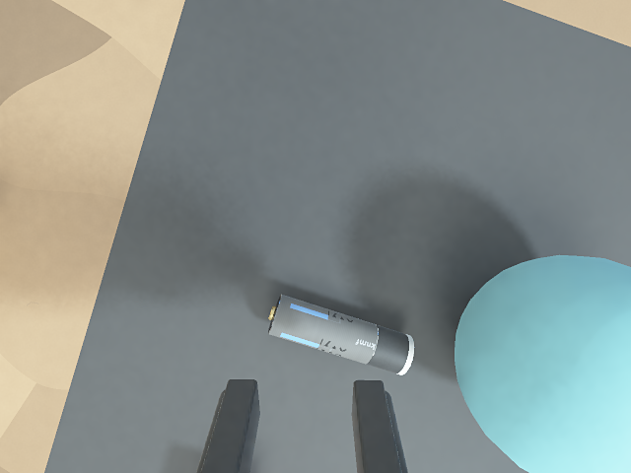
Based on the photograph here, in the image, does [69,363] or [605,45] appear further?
[605,45]

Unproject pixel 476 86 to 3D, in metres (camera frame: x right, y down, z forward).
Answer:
(0.063, -0.059, 0.139)

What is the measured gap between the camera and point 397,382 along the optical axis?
13.6 centimetres

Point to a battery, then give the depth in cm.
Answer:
[341,335], 11.9 cm

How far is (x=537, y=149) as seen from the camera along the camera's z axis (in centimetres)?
14.2

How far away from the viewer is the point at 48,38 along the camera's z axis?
0.408 ft

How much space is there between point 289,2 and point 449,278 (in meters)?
0.121

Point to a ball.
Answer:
(551, 364)

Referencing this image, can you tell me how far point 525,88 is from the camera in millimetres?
141

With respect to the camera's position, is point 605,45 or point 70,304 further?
point 605,45

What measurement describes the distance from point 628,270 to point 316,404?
10.6cm

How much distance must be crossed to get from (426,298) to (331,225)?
0.046 meters

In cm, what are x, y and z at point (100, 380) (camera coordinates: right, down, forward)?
(-7.6, 5.1, 12.5)

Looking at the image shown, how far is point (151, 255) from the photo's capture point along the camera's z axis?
0.127m

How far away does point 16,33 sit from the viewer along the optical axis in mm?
123

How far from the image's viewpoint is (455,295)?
0.453ft

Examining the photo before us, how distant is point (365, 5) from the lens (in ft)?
0.444
